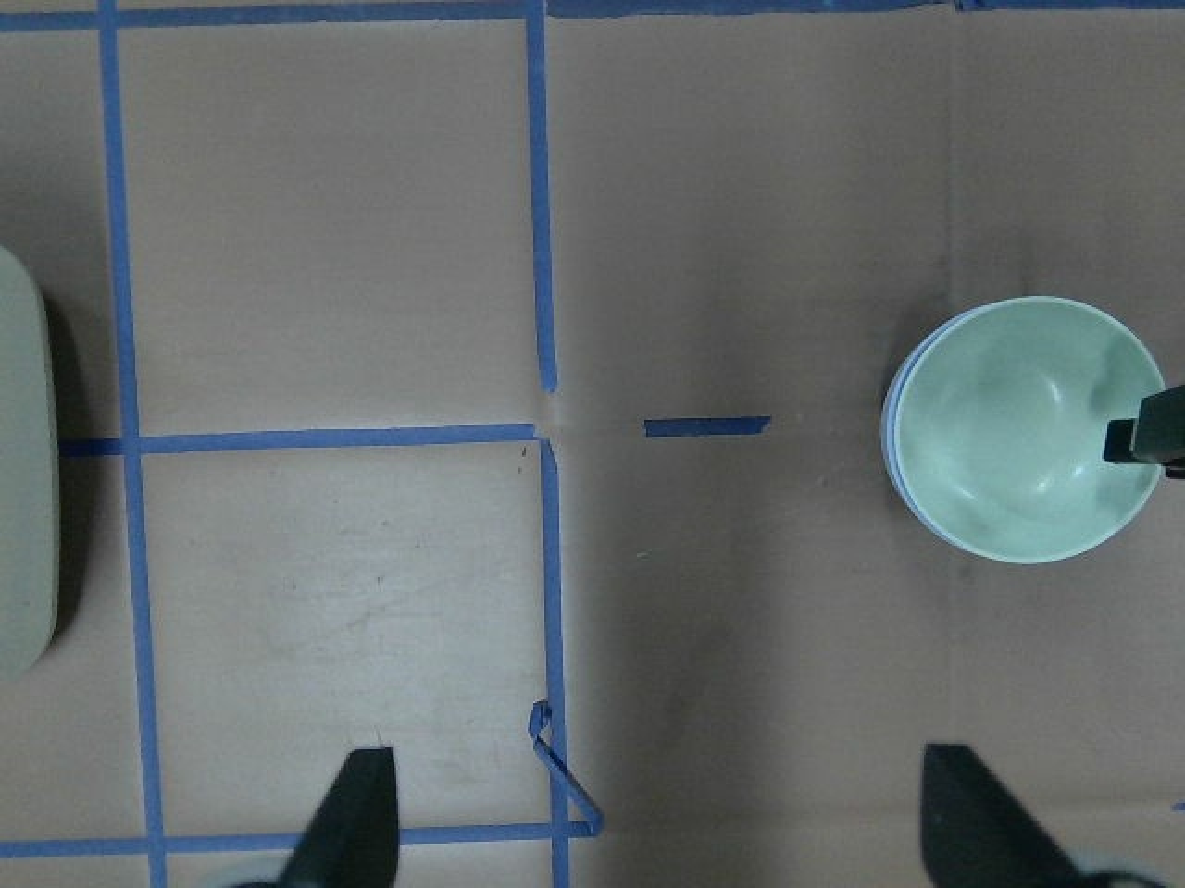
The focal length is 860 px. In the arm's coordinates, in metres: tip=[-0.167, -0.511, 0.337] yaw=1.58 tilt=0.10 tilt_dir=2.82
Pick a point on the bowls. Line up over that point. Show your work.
Bowls: at (1017, 426)
Spot straight below the gripper: (606, 538)
Offset right in the image ≈ 0.232 m
Offset up in the image ≈ 0.059 m
Image right, in the arm's axes = (cos(yaw), sin(yaw)) = (cos(1.58), sin(1.58)) = (-0.009, 1.000)
Image up, in the arm's axes = (-sin(yaw), cos(yaw)) = (-1.000, -0.009)
Move = offset right * image right + offset up * image up = 0.232 * (-0.009, 1.000) + 0.059 * (-1.000, -0.009) = (-0.061, 0.231) m
New position = tip + move = (-0.167, -0.511) + (-0.061, 0.231) = (-0.228, -0.280) m
Length of the move = sqrt((-0.061)^2 + 0.231^2) = 0.239 m
Lined up already (within 0.02 m)? 0.239 >= 0.02, so no
